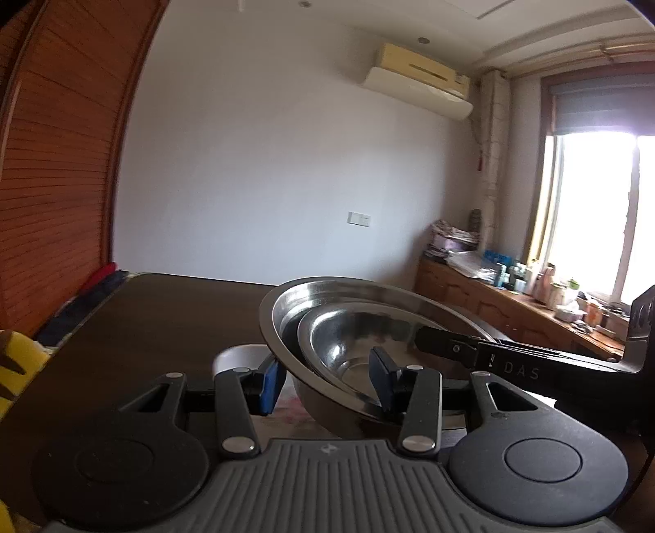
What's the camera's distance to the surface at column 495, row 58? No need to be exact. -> 63 in
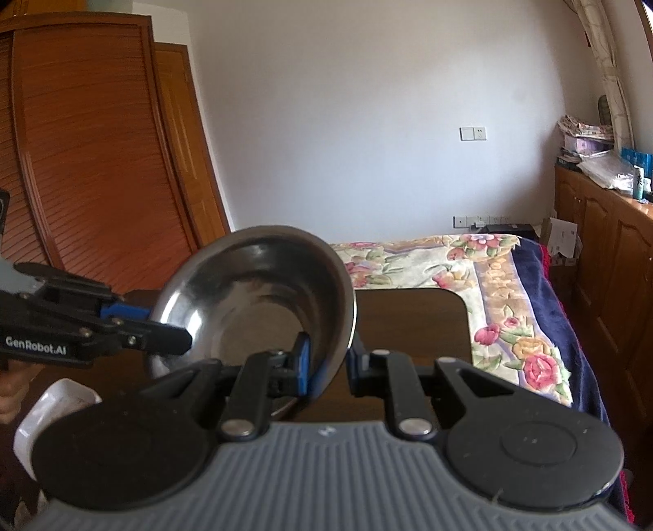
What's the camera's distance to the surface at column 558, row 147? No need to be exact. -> 55 in
